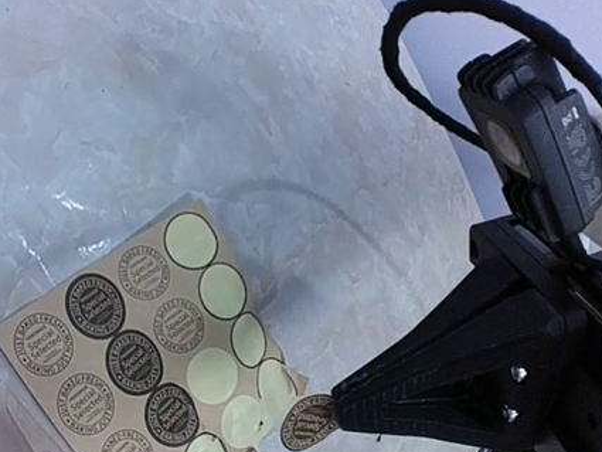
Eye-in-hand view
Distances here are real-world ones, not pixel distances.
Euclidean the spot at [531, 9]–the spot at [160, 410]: 58.9 cm
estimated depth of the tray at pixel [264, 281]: no tray in view
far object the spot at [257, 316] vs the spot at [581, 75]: the spot at [257, 316]
